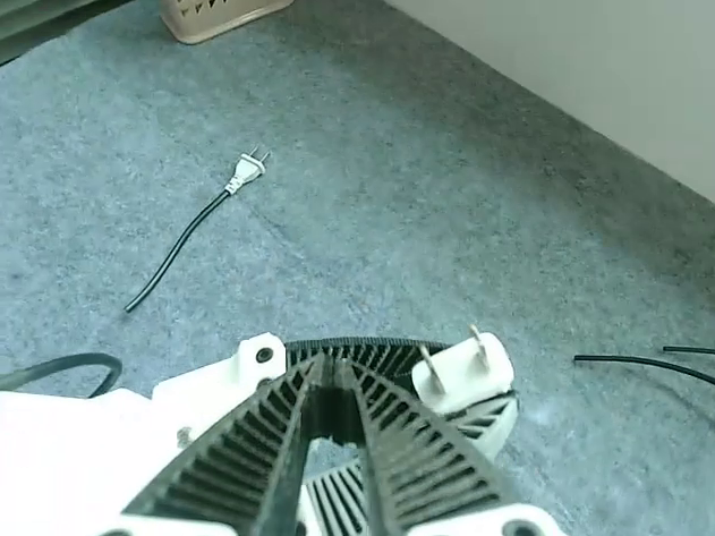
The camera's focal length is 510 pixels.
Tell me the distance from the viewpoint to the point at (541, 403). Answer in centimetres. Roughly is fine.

roughly 35 centimetres

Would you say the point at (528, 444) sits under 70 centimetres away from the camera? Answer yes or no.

yes

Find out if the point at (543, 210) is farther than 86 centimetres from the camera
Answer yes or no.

no

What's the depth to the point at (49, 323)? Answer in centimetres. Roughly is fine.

roughly 40 centimetres

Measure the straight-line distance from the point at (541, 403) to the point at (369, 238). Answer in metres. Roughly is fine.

roughly 0.18 metres

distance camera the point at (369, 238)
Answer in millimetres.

roughly 423 millimetres

